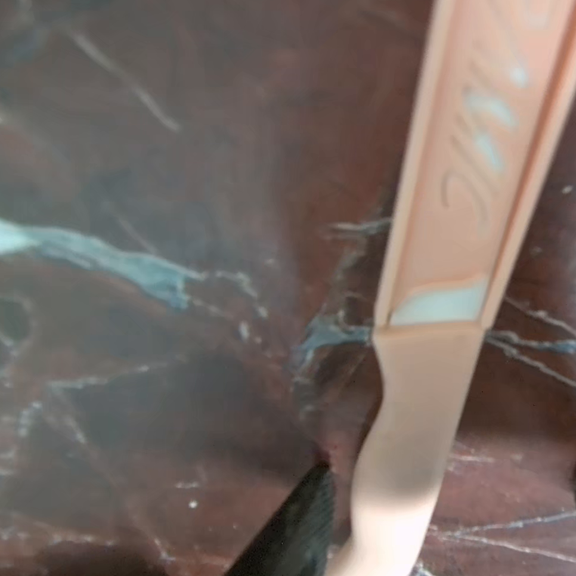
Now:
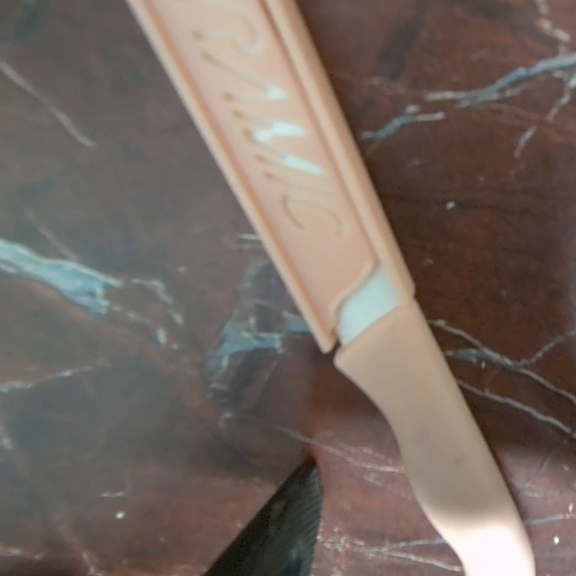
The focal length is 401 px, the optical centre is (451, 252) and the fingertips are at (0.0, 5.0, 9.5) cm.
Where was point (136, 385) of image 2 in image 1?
[215, 380]
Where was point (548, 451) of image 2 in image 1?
out of view
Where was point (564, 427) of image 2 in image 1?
out of view
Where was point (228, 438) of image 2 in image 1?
[307, 430]
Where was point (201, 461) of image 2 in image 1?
[278, 452]
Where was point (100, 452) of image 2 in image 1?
[175, 445]
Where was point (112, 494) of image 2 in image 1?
[186, 485]
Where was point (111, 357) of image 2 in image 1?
[190, 352]
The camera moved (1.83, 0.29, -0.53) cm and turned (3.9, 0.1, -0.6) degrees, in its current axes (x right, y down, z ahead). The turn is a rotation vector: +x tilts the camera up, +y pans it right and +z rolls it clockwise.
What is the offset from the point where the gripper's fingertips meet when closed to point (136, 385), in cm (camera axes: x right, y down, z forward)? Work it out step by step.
Match in image 1: (215, 380)
Lens distortion: small
Corrected for the turn = (215, 380) rotated by (-3.9, -0.1, 0.6) degrees = (207, 408)
Disparity in x = 207 - 136 = 71 px
Pixels from centre = 207 - 451 = -244 px
Depth = (focal length × move right - pixels from centre × move ahead) / disparity = (401 × 1.83 - (-244) × (-0.53)) / 71 = (733.83 - 129.32) / 71 = 604.51 / 71 = 8.5 cm
Right of the camera ≈ -6.7 cm
Down from the camera ≈ 2.6 cm
Offset = (right, down, depth) - fingertips = (-6.7, 2.6, 8.5) - (0.0, 5.0, 9.5) = (-6.7, -2.4, -1.0) cm
Between the fingers? no
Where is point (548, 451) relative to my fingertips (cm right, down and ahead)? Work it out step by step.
Match in image 1: out of view, so can't triangulate
Depth ≈ 9.2 cm
Right of the camera ≈ 2.2 cm
Down from the camera ≈ 4.2 cm
Offset = (right, down, depth) - fingertips = (2.2, 4.2, 9.2) - (0.0, 5.0, 9.5) = (2.2, -0.8, -0.3) cm
Between the fingers? maybe
